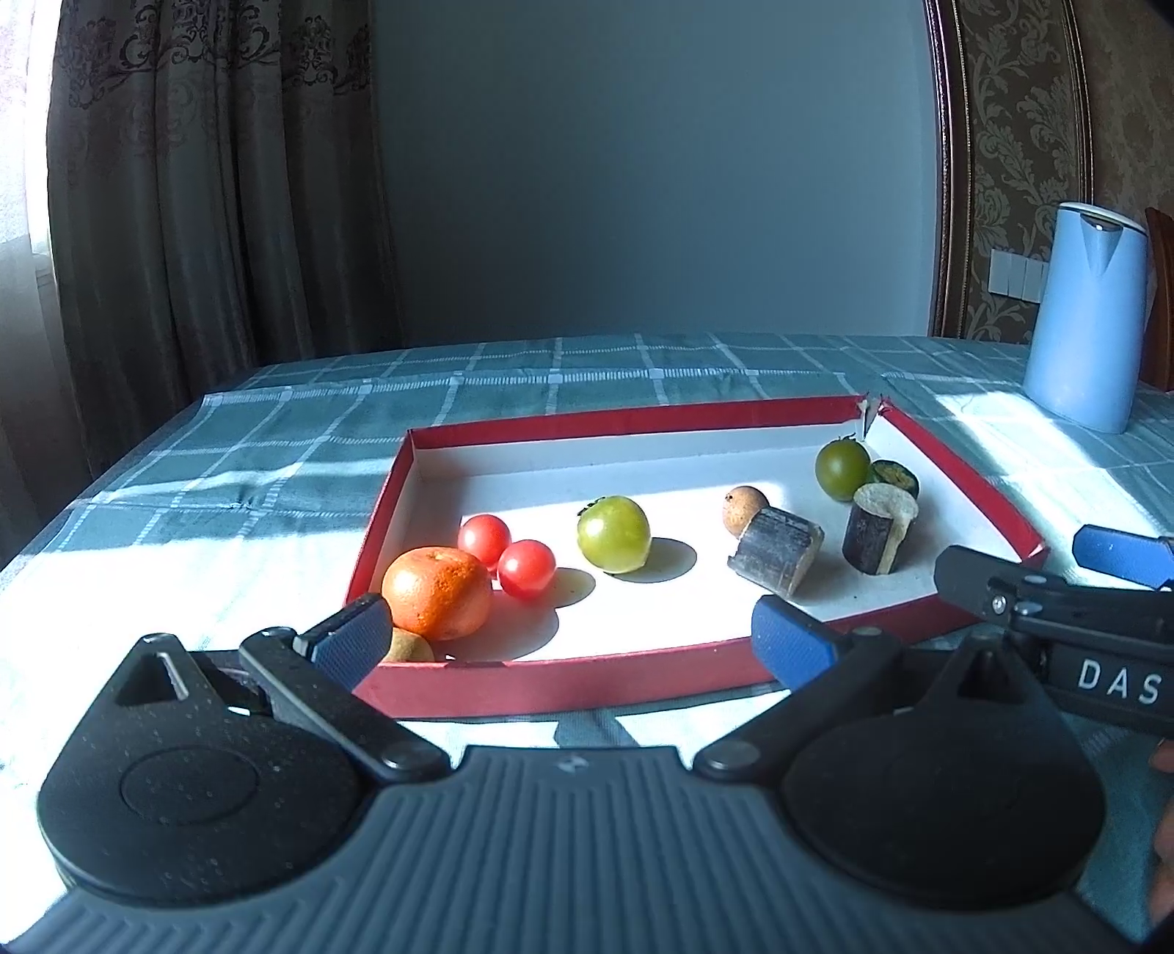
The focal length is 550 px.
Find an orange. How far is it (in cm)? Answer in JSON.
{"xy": [438, 591], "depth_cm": 19.5}
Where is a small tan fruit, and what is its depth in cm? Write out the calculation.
Position in the image: (739, 498)
Edge pixels: (724, 525), (756, 488)
Span in the image = √((756 − 724)² + (525 − 488)²) = 49 px
True span ≈ 2.4 cm
Depth = focal length × true span / span in the image = 550 × 2.4 / 49 = 26.9 cm
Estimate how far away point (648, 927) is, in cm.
3.5
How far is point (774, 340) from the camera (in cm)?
61.0
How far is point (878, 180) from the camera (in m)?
0.86
